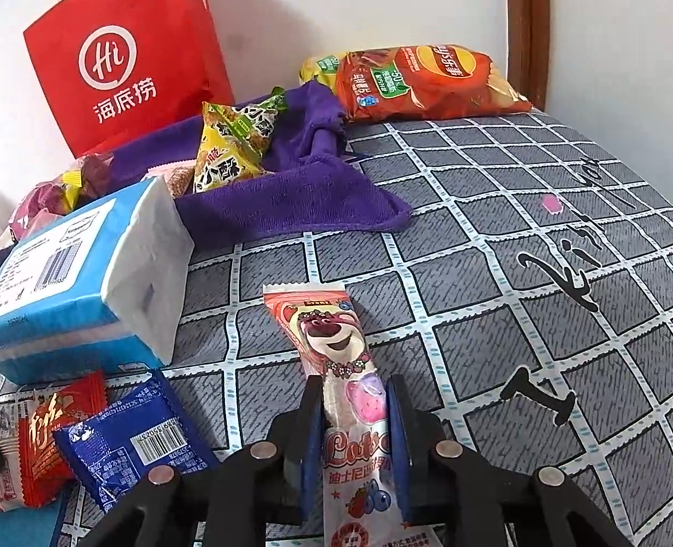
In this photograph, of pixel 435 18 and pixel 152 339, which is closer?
pixel 152 339

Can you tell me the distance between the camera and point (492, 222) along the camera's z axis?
0.568 feet

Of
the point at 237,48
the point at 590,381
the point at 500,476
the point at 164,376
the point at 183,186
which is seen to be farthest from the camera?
the point at 237,48

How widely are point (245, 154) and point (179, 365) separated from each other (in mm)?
157

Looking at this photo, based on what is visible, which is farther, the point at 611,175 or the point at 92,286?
the point at 611,175

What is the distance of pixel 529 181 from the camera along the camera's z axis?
0.203 metres

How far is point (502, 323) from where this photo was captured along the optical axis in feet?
0.420

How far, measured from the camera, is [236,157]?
8.58 inches

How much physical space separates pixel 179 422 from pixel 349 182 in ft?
0.471

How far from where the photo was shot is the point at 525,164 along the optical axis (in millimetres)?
222

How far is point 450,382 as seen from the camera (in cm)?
11.5

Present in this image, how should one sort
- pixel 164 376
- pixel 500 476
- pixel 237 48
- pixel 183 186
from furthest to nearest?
pixel 237 48 → pixel 183 186 → pixel 164 376 → pixel 500 476

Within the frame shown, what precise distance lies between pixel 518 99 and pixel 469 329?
0.293 m

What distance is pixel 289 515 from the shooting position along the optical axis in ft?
0.200

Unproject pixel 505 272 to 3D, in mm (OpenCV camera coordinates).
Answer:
(80, -2, 146)

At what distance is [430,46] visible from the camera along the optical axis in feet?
0.958

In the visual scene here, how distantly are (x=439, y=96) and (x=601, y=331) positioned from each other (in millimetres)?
257

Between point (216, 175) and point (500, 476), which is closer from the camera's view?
point (500, 476)

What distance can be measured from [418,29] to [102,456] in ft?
1.925

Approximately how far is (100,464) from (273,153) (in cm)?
25.3

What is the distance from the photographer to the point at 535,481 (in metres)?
0.057

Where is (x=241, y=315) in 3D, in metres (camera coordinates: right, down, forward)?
(-0.046, 0.020, 0.157)

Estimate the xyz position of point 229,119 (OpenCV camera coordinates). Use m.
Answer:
(-0.094, -0.135, 0.261)
